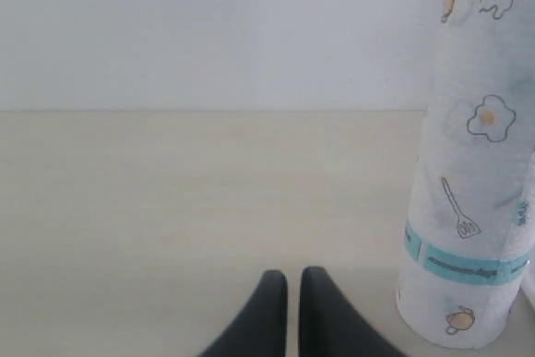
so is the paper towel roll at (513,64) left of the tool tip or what no
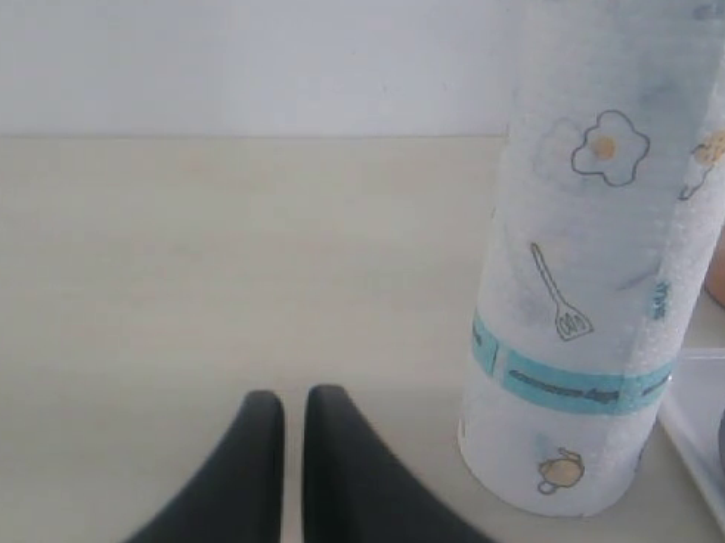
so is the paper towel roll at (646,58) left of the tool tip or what no
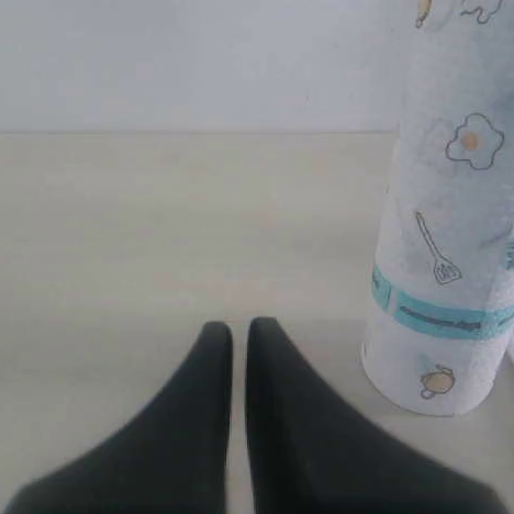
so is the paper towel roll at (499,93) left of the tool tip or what no
